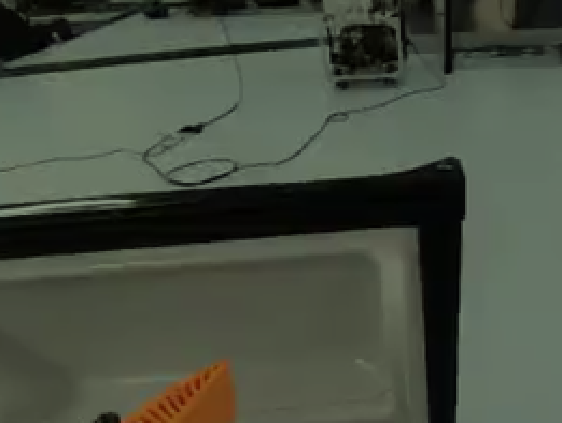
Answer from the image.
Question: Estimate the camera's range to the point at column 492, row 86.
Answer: 2.76 m

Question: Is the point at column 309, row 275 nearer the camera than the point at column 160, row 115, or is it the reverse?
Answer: the point at column 309, row 275

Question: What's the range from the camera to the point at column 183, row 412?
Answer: 0.15 m

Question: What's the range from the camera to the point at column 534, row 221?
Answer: 1.52 m

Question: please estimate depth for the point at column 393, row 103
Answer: 2.77 m

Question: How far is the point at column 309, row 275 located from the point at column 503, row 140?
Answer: 2.10 m

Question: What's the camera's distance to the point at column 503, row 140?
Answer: 2.12 m

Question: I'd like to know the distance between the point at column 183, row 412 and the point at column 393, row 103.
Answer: 2.81 m

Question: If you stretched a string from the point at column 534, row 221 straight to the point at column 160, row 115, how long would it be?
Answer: 2.40 m

